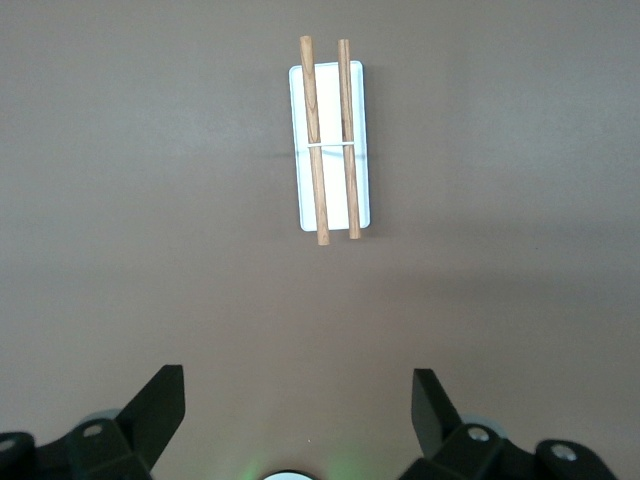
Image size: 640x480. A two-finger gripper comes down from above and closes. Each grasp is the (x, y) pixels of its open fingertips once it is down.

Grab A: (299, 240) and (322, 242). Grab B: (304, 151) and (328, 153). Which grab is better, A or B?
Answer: B

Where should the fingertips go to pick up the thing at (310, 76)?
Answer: [[300, 147], [331, 145]]

